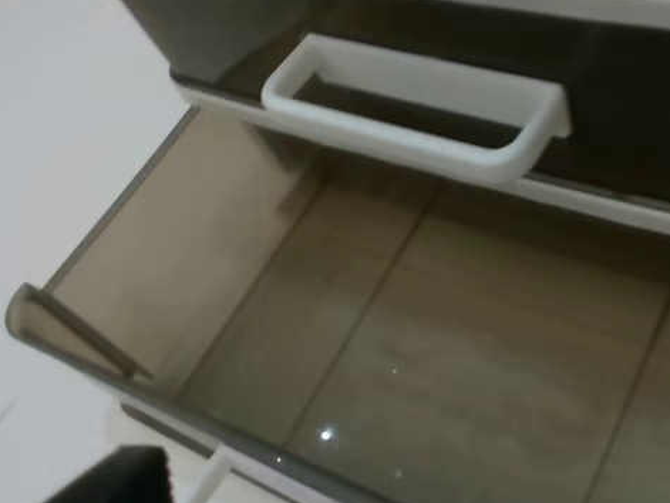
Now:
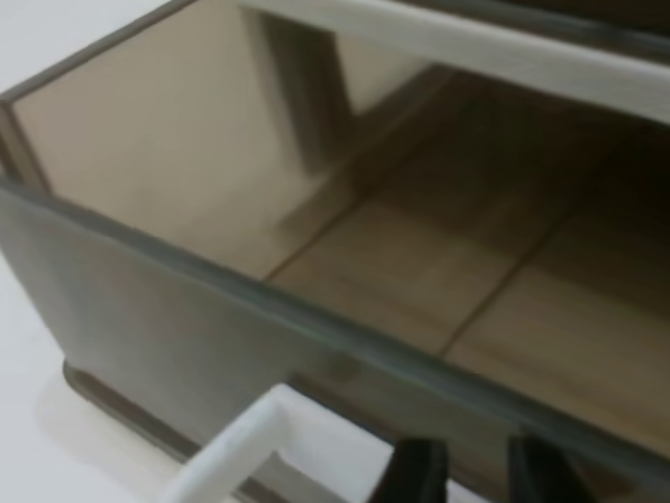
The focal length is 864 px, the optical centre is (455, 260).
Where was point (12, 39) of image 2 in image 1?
[30, 73]
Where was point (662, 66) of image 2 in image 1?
[414, 129]
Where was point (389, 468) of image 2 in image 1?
on the gripper
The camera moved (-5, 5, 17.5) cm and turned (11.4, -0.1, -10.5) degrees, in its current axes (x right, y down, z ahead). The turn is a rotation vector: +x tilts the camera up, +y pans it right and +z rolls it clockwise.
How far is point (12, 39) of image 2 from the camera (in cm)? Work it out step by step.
In image 1: (30, 73)
Lens distortion: small
With the camera's turn undone = (30, 73) rotated by (-11.4, 0.1, 10.5) degrees = (69, 176)
Parallax in y = 176 - 39 = 137 px
Pixels from centre = 176 - 260 = -84 px
Depth = (focal length × move down - pixels from centre × move ahead) / parallax = (864 × 5 - (-84) × 17.5) / 137 = (4320 - (-1470)) / 137 = 5790 / 137 = 42.3 cm
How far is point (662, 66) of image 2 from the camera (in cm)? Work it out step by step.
In image 1: (414, 129)
Lens distortion: small
With the camera's turn undone = (414, 129) rotated by (-11.4, 0.1, 10.5) degrees = (425, 296)
Parallax in x = 425 - 662 = -237 px
Pixels from centre = 425 - 455 = -30 px
Depth = (focal length × move right - pixels from centre × move ahead) / parallax = (864 × (-5) - (-30) × 17.5) / (-237) = (-4320 - (-525)) / (-237) = -3795 / (-237) = 16.0 cm
